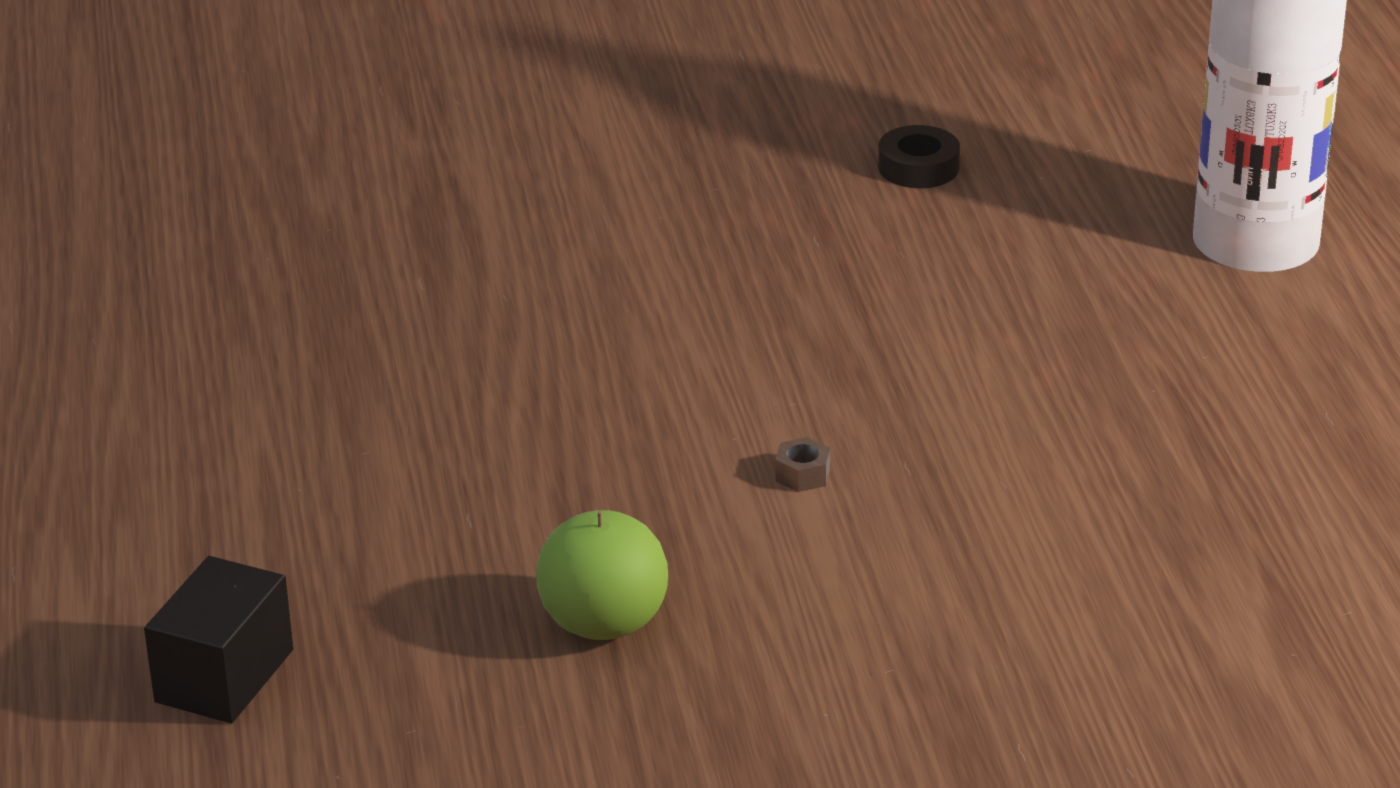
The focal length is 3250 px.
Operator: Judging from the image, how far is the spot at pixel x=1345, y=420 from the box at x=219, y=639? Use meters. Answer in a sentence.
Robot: Measured point to point, the spot at pixel x=1345, y=420 and the box at x=219, y=639 are 0.75 meters apart.
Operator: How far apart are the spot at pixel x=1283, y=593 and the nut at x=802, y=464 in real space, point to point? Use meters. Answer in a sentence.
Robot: The segment joining the spot at pixel x=1283, y=593 and the nut at x=802, y=464 has a length of 0.31 meters.
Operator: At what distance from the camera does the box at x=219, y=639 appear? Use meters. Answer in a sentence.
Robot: From the viewpoint of this photo, the box at x=219, y=639 is 1.83 meters away.
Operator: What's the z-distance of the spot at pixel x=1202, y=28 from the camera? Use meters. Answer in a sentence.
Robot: The distance between the camera and the spot at pixel x=1202, y=28 comes out to 2.54 meters.
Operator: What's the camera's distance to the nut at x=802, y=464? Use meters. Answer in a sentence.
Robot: The camera is separated from the nut at x=802, y=464 by 2.03 meters.
